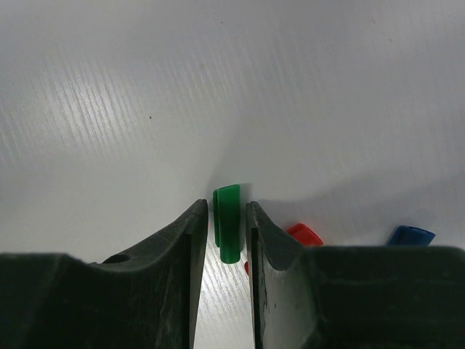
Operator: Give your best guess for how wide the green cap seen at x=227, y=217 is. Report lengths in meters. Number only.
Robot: 0.014
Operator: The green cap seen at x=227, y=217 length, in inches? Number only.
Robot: 1.7
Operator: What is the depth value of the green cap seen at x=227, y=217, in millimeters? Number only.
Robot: 148
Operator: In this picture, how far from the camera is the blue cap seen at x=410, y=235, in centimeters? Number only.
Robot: 13.9
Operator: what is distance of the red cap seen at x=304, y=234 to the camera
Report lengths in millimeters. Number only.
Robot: 146
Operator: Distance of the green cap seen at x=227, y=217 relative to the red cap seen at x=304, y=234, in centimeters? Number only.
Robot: 4.0
